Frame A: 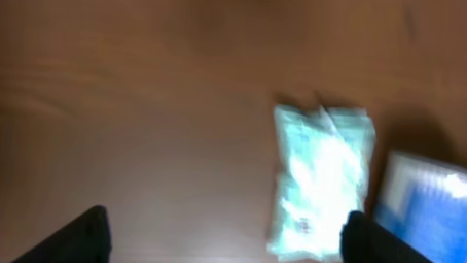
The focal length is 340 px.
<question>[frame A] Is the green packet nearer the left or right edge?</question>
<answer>right</answer>
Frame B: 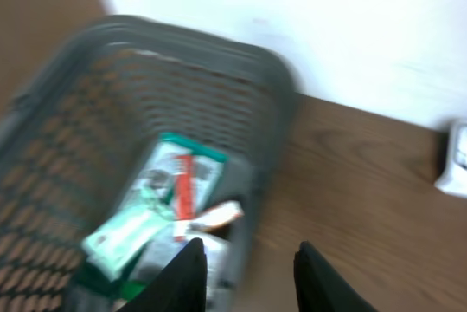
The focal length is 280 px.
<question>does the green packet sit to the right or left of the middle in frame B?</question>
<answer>left</answer>
